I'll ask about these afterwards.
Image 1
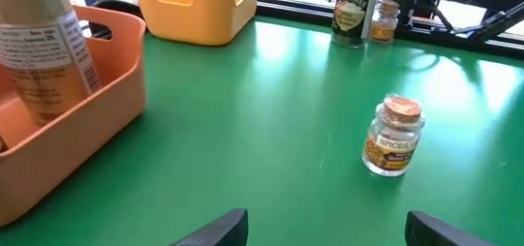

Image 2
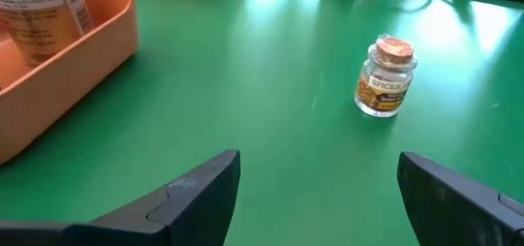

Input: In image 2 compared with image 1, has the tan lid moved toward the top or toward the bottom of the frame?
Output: toward the top
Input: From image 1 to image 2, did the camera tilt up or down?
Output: down
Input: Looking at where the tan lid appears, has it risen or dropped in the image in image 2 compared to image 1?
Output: risen
